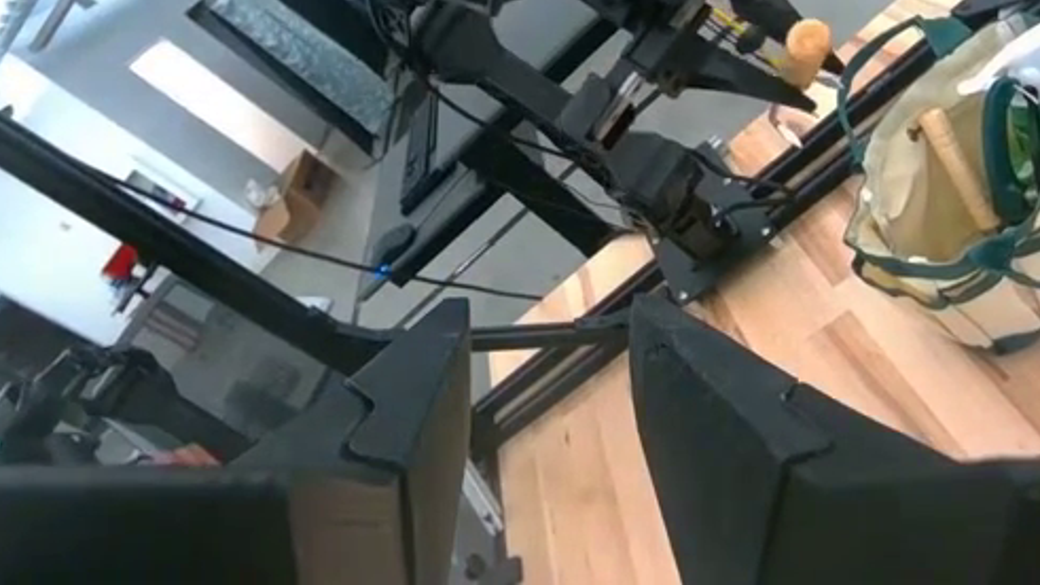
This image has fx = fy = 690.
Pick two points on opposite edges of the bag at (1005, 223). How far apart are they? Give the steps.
True size ≈ 22.4 cm
Opposite edges: (1005, 22), (1005, 350)
Size in the image = 350 − 22 = 328 px
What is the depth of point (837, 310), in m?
0.597
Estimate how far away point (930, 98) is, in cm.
48.7
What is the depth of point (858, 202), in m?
0.457
